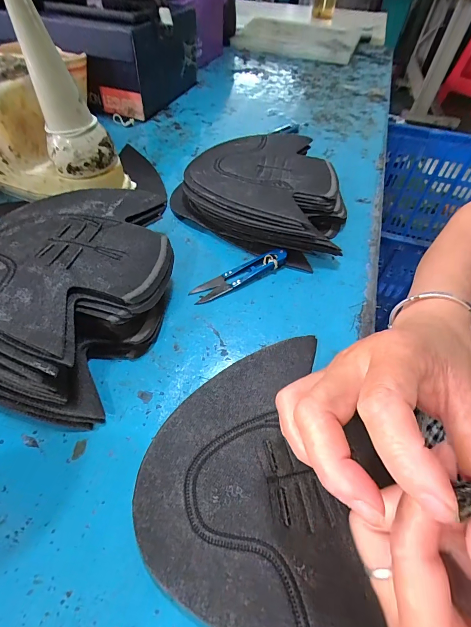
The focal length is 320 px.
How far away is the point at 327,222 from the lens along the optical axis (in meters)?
0.368

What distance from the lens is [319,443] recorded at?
0.134 metres

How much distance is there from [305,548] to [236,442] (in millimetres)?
71

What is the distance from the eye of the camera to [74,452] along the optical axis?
0.218 m

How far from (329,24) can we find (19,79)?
90.5 centimetres

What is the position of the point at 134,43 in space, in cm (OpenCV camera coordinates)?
(-13.9, -37.3, 44.3)

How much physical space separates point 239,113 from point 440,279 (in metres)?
0.479

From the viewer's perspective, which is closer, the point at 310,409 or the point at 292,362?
the point at 310,409

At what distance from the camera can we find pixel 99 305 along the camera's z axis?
0.243m

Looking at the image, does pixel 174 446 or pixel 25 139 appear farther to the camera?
pixel 25 139

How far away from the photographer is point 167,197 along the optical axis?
1.321 ft

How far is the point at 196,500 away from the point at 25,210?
0.956 ft

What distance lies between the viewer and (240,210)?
32.9 centimetres

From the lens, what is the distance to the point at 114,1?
21.09 inches

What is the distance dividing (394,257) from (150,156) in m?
0.425

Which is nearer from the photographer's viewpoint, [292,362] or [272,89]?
[292,362]

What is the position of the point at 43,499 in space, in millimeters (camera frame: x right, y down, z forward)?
(-120, 117, 200)

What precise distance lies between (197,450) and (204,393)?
0.133ft

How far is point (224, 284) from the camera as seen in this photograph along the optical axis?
314 millimetres

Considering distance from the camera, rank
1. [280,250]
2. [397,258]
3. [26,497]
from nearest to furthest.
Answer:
[26,497] < [280,250] < [397,258]

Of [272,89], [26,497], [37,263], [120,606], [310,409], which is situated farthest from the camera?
[272,89]

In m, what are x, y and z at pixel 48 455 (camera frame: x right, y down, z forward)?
(-0.126, 0.096, 0.216)

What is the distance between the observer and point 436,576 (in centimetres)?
11.7
